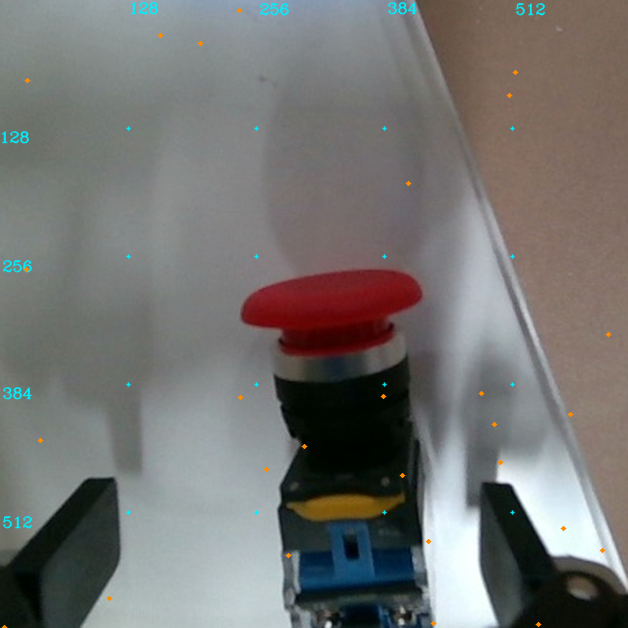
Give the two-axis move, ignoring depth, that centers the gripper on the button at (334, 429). Right by 0.8 cm / up by 3.0 cm.
